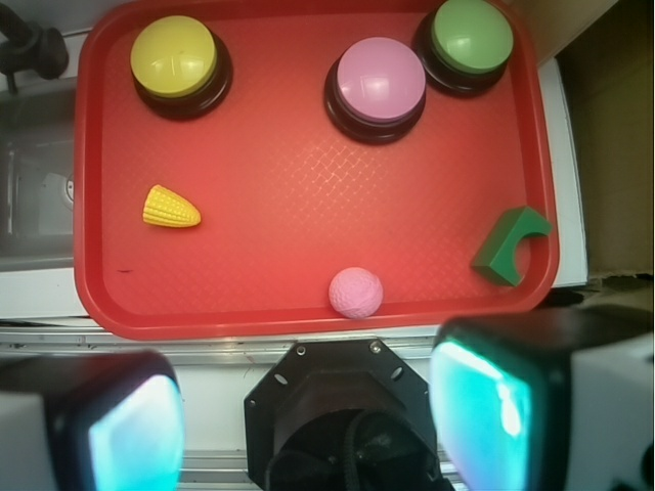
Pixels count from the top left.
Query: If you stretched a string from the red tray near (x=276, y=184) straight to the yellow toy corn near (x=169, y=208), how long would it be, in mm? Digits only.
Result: 89
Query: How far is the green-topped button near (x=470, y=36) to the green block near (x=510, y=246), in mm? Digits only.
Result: 171
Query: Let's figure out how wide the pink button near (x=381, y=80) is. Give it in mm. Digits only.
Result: 70
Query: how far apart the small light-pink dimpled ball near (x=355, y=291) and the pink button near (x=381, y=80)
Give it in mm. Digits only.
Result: 164
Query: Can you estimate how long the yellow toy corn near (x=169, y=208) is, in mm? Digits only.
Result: 43
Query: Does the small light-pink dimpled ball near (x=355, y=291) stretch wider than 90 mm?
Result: no
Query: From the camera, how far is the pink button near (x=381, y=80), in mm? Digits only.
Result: 257
